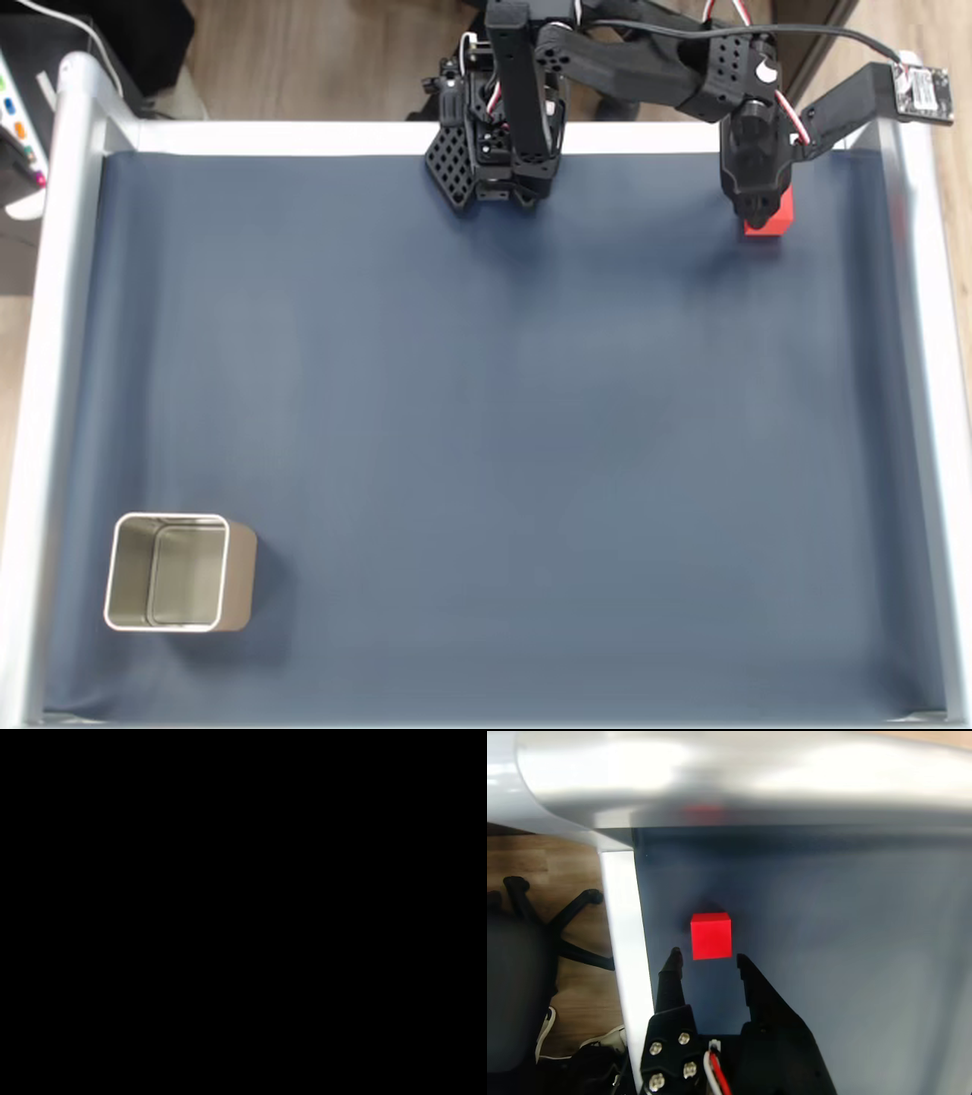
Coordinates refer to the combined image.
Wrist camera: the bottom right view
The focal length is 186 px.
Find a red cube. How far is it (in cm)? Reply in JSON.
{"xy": [710, 935], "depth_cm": 14.6}
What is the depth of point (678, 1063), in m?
0.07
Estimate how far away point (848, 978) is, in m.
0.19
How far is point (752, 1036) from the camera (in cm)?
8.0
